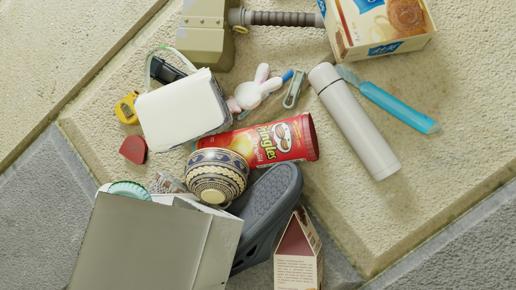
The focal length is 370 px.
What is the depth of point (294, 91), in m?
0.67
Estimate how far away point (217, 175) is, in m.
0.60
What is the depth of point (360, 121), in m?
0.61
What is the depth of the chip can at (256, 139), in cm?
66.7
